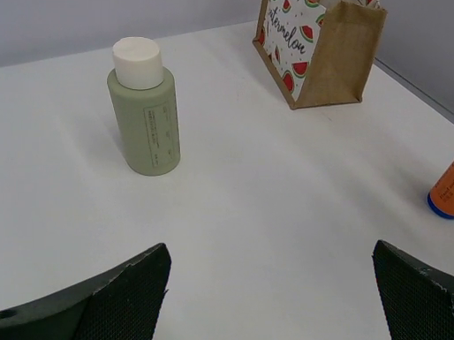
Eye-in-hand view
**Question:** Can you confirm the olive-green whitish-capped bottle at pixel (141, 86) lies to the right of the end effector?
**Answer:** no

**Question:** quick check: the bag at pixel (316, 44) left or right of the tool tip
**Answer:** right

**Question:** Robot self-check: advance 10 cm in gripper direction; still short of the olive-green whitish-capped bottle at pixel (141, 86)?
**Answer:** yes

